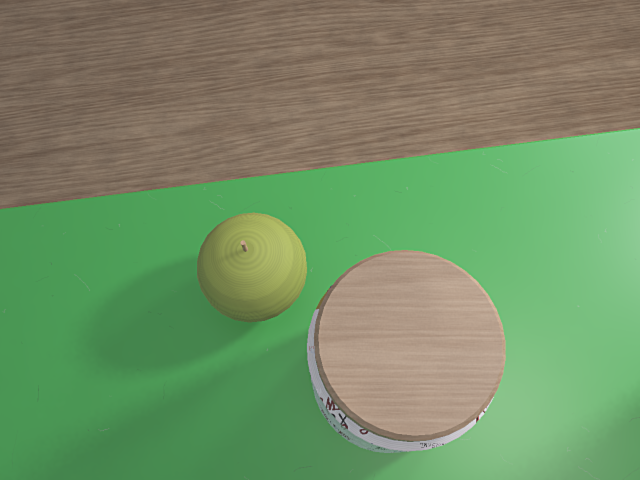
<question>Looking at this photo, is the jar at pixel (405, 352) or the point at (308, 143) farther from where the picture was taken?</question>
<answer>point at (308, 143)</answer>
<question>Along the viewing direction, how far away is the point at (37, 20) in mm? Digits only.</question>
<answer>1602</answer>
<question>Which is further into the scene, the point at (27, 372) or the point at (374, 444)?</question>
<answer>point at (27, 372)</answer>
